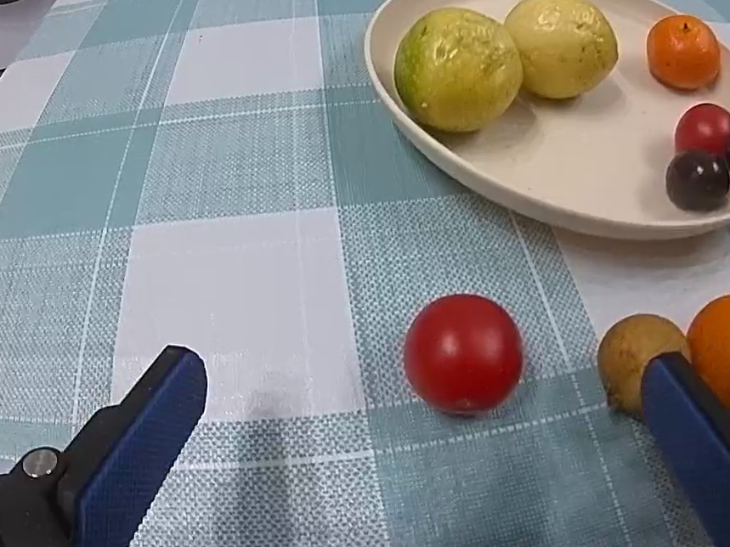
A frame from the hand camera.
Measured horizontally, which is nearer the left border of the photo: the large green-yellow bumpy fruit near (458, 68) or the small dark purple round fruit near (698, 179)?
the large green-yellow bumpy fruit

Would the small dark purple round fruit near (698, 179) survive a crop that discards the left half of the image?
yes

